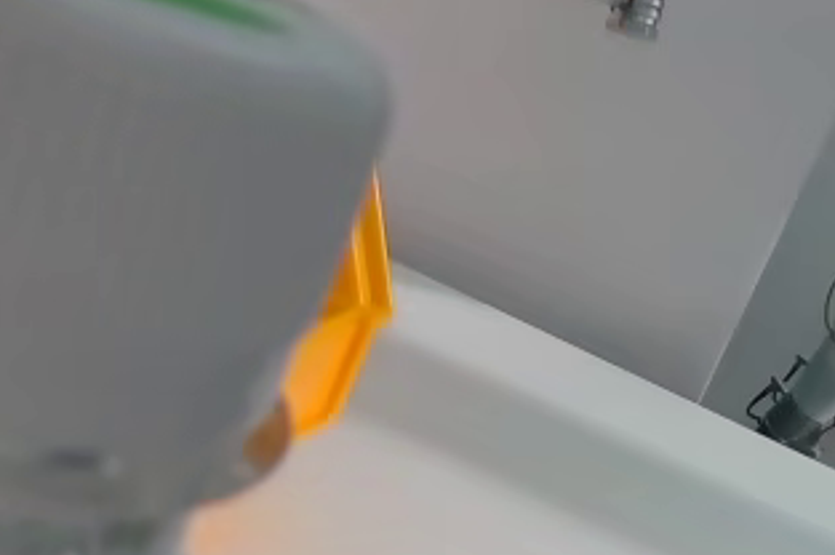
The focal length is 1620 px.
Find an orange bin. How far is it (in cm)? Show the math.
Pixel: (361, 302)
Edge pixels: (298, 436), (386, 242)
Size in the image = √((386 - 298)² + (436 - 242)²) = 213 px
Actual size ≈ 6.3 cm
Distance = focal length × actual size / size in the image = 1620 × 6.3 / 213 = 47.9 cm
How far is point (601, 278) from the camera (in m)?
0.81
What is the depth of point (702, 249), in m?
0.80
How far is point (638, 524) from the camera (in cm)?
57.9
